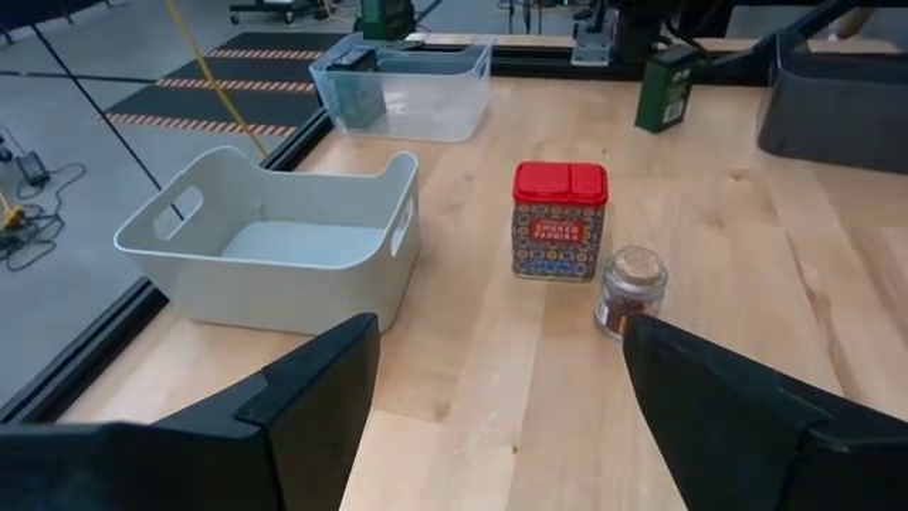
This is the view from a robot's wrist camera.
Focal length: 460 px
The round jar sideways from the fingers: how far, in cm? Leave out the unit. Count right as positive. +9.9
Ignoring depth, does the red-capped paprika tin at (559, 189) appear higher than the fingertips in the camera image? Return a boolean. true
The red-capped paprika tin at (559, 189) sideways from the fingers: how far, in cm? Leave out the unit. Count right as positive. +5.9
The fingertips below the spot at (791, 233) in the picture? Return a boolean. true
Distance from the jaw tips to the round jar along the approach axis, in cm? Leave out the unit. 16.7
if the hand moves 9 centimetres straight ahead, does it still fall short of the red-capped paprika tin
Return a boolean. true
